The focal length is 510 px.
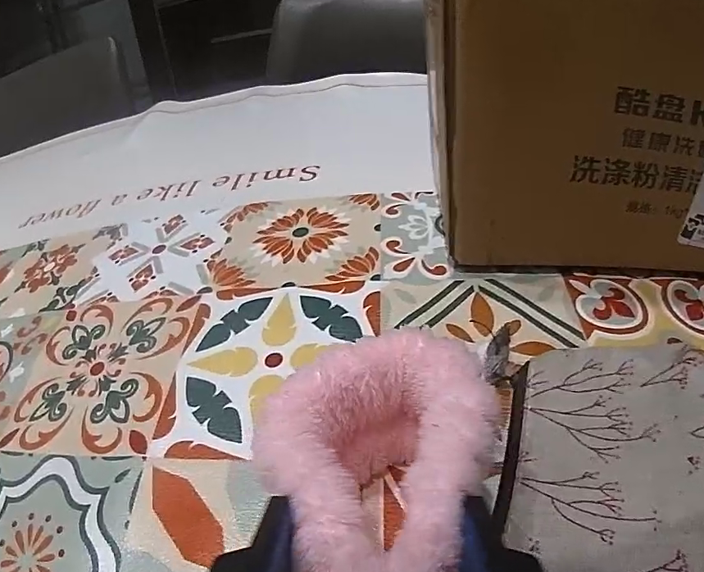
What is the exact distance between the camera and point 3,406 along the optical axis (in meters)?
0.206

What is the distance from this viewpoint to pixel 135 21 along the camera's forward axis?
1.284 m

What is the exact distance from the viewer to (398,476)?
0.159 metres

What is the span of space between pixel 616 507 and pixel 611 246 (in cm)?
13.8

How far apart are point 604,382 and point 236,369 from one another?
14.6cm

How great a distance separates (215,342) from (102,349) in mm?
63

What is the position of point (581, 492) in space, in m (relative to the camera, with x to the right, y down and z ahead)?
(0.070, 0.061, 0.133)

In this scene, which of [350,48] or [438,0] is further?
[350,48]

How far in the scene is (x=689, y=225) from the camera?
0.674ft

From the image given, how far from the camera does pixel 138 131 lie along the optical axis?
20.01 inches

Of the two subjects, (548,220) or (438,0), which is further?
(548,220)

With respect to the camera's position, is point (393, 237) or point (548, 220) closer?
point (548, 220)

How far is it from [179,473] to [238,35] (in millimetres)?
3352

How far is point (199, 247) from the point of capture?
0.952ft

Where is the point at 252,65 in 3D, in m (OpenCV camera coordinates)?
(-0.656, -1.476, 3.075)

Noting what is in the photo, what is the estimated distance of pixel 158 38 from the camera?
4.350 ft

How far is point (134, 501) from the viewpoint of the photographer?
0.527ft

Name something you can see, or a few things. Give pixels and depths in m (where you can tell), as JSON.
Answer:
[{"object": "grey branch-print pouch", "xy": [619, 473], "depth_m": 0.131}, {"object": "fluffy pink ring", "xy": [377, 473]}]
